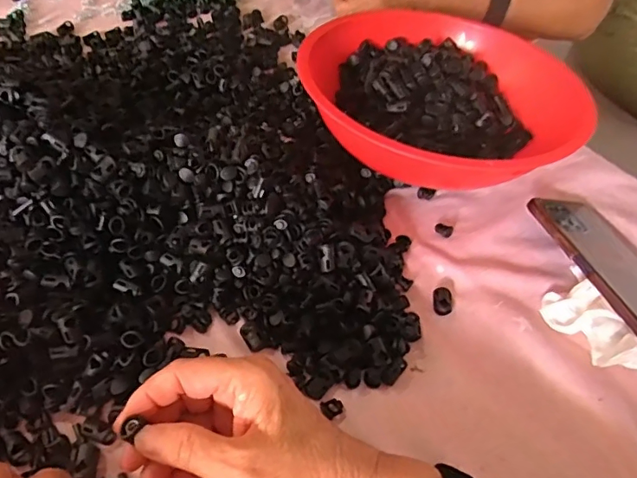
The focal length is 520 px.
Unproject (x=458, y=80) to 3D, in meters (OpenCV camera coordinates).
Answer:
(0.130, -0.149, 0.498)

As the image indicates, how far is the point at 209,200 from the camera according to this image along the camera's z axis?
38.3 centimetres

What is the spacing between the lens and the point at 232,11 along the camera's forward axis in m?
0.652

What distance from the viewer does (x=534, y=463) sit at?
33.6 cm

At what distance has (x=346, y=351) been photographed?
351 mm

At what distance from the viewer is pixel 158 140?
397 mm

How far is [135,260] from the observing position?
0.372m

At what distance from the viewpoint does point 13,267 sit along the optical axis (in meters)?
0.342

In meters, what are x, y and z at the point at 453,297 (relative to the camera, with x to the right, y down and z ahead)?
(0.105, 0.046, 0.412)

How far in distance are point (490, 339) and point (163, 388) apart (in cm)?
24.2

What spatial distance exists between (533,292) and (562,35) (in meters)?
0.482

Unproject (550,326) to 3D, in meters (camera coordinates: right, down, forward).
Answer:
(0.174, 0.067, 0.405)

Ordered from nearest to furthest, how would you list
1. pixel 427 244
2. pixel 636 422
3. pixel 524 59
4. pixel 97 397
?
pixel 97 397 → pixel 636 422 → pixel 427 244 → pixel 524 59

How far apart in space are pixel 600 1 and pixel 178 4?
0.535 m

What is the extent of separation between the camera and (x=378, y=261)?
0.385m

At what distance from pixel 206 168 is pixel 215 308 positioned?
4.13 inches

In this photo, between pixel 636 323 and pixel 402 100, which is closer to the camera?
pixel 636 323

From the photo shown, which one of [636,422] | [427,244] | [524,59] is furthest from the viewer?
[524,59]

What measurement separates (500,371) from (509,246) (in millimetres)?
127

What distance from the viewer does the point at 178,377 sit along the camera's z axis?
266 mm

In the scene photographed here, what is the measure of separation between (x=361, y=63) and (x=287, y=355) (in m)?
0.307

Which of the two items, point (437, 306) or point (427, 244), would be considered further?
point (427, 244)

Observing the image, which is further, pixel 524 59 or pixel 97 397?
pixel 524 59
